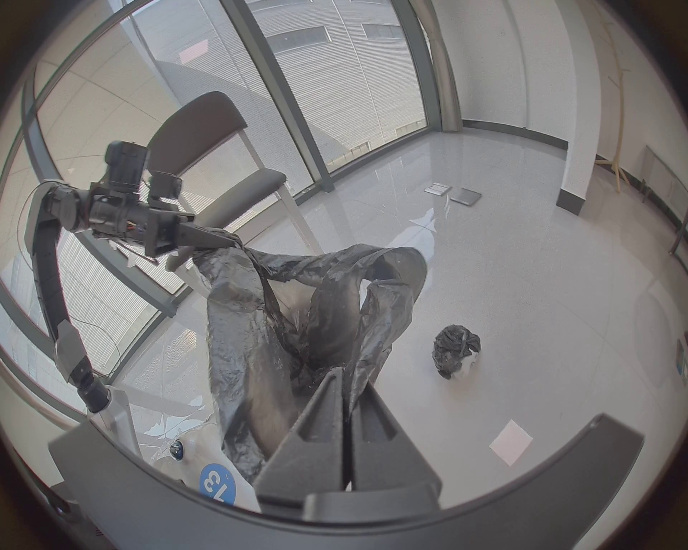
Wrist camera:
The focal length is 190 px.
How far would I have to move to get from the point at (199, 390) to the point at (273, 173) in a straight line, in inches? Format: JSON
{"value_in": 35.4}
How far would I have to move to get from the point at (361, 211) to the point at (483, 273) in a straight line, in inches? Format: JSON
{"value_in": 26.5}
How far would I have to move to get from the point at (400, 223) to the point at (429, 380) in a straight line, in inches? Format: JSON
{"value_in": 25.5}
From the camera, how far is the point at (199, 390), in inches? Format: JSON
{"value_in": 23.4}
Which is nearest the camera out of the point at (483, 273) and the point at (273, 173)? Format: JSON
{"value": "point at (273, 173)"}
